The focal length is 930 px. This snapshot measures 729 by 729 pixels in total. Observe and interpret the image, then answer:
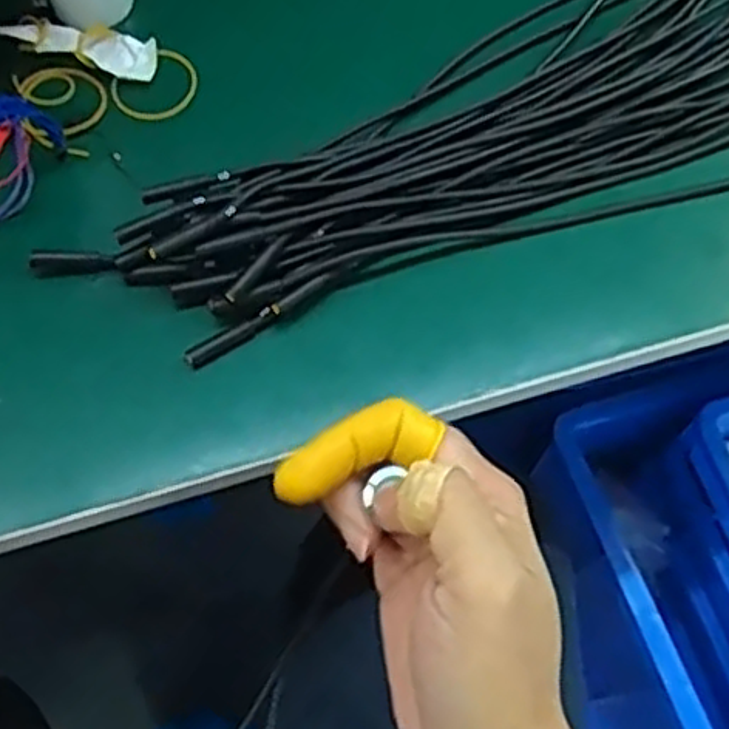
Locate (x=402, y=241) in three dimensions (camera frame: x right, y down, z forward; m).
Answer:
(0.018, -0.059, 0.449)

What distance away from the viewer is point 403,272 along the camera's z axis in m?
0.446

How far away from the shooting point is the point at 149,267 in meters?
0.430

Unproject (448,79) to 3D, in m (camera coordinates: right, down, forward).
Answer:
(0.044, -0.150, 0.484)

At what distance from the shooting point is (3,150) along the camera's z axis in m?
0.457

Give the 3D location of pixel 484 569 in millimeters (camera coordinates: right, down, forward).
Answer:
(35, 61, 291)

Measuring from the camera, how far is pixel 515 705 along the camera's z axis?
0.294 meters

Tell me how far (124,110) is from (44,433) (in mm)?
180

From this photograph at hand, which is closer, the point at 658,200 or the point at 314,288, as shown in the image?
the point at 314,288

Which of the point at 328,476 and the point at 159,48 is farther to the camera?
the point at 159,48

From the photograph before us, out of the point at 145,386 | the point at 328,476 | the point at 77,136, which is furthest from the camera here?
the point at 77,136

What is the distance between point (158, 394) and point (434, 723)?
185 mm

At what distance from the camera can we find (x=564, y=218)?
1.527 feet

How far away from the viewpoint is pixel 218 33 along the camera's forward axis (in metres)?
0.499

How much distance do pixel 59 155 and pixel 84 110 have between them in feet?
0.113

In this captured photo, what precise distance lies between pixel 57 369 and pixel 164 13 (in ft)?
0.709

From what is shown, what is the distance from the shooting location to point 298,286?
42.6 cm

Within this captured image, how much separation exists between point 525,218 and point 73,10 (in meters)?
0.262

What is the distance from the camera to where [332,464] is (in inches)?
12.76

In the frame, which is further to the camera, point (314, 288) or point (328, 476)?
point (314, 288)

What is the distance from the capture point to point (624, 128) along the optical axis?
18.98 inches

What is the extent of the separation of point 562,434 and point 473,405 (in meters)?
0.326

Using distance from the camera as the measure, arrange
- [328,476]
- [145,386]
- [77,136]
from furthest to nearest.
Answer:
[77,136] → [145,386] → [328,476]
